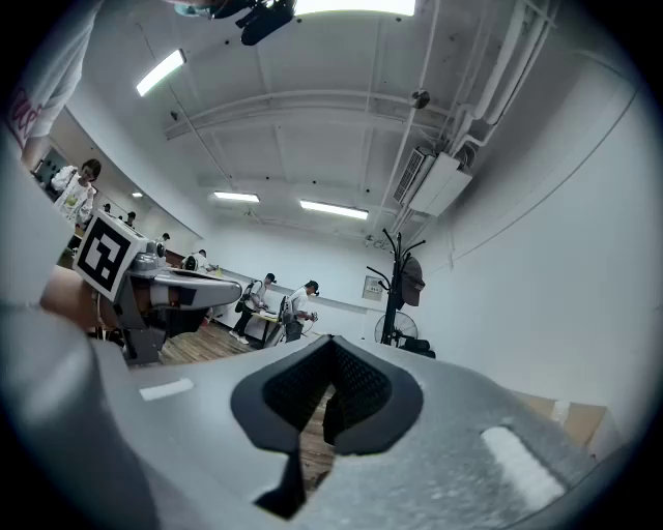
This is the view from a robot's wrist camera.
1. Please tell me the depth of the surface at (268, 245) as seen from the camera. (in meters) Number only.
3.85
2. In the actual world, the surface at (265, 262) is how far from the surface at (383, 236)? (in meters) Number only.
2.91
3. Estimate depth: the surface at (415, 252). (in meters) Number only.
3.07
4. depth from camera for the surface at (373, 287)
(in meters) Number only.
3.51
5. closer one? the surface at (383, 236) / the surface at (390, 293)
surface at (390, 293)
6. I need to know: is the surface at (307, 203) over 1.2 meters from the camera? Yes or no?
yes
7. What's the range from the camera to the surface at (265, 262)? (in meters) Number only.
3.71
